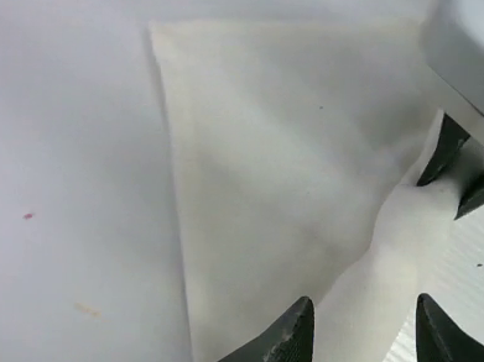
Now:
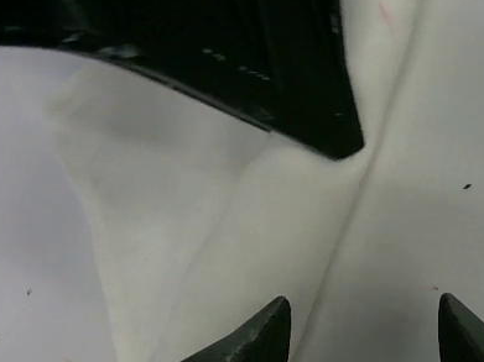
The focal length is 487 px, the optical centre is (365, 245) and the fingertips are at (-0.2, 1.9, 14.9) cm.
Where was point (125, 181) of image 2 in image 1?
[231, 142]
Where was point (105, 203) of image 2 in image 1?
[202, 154]
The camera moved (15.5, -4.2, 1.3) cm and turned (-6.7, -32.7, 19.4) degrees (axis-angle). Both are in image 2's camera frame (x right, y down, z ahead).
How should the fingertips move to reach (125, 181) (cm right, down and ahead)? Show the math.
Same point in image 1: (231, 142)
Lens distortion: small
Without the rotation = (231, 142) rotated by (6.7, 32.7, -19.4) degrees = (474, 85)
Parallax in x = 474 - 125 = 349 px
Pixels from centre = 474 - 365 = 109 px
Depth = (focal length * move right - pixels from centre * move ahead) / parallax = (487 * 15.5 - 109 * 1.3) / 349 = (7548.5 - 141.7) / 349 = 7406.8 / 349 = 21.2 cm
Right of the camera: about -10.6 cm
Down from the camera: about -2.8 cm
From the fingertips = (right, down, depth) - fingertips = (-10.6, -2.8, 21.2) - (-0.2, 1.9, 14.9) = (-10.4, -4.7, 6.3) cm
Is that point where the fingertips would close? no
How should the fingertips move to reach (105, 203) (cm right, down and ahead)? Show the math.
Same point in image 1: (202, 154)
Lens distortion: small
Without the rotation = (202, 154) rotated by (6.7, 32.7, -19.4) degrees = (452, 110)
Parallax in x = 452 - 105 = 347 px
Pixels from centre = 452 - 365 = 87 px
Depth = (focal length * move right - pixels from centre * move ahead) / parallax = (487 * 15.5 - 87 * 1.3) / 347 = (7548.5 - 113.1) / 347 = 7435.4 / 347 = 21.4 cm
Right of the camera = (x - centre x) * depth / focal length = (105 - 365) * 21.4 / 487 = -11.4 cm
Down from the camera = (y - centre y) * depth / focal length = (203 - 245) * 21.4 / 487 = -1.8 cm
From the fingertips = (right, down, depth) - fingertips = (-11.4, -1.8, 21.4) - (-0.2, 1.9, 14.9) = (-11.2, -3.7, 6.5) cm
Is that point where the fingertips would close? no
